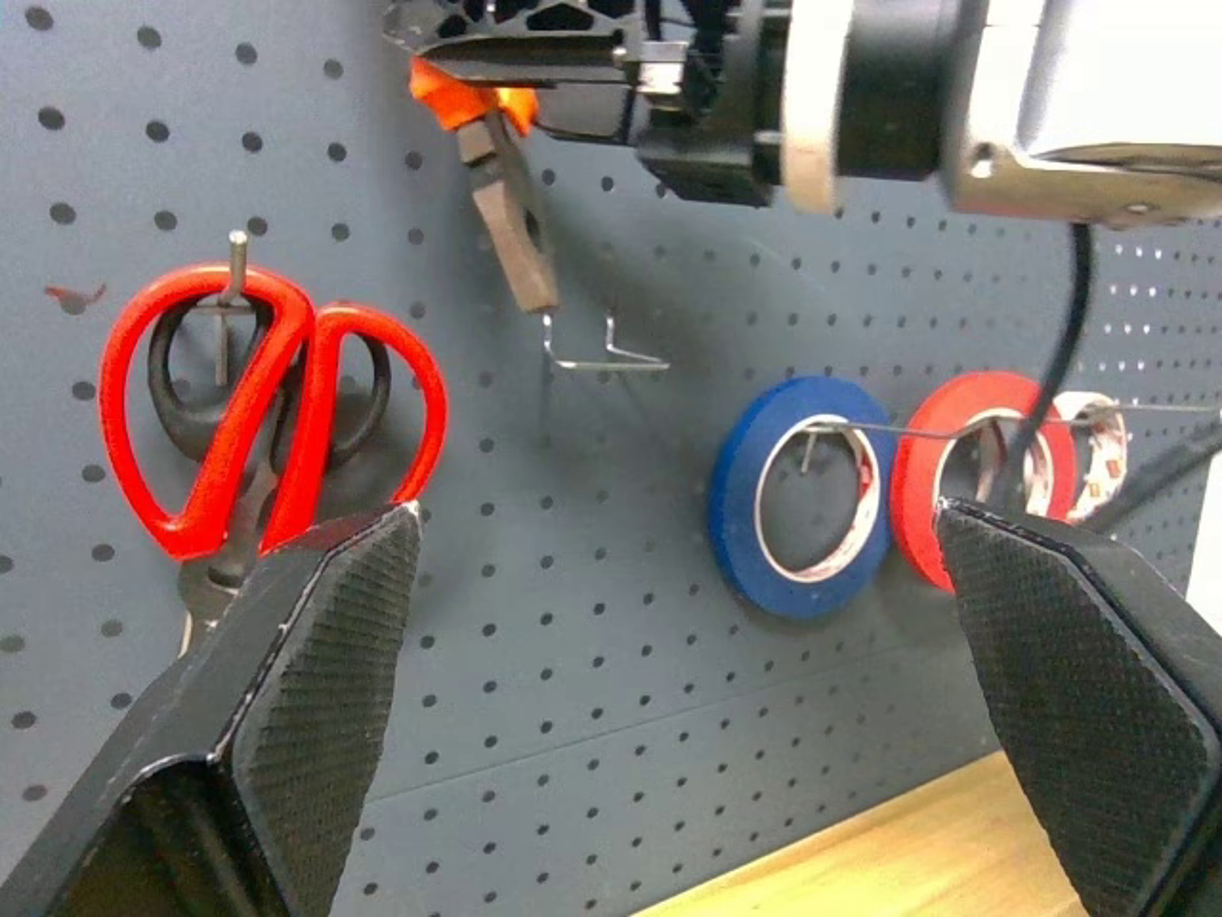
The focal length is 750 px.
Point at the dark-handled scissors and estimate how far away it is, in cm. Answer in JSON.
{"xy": [222, 440], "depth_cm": 19.8}
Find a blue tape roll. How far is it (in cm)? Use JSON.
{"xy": [799, 400], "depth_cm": 33.3}
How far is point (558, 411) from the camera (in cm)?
28.5
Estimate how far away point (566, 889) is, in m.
0.338
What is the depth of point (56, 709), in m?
0.227
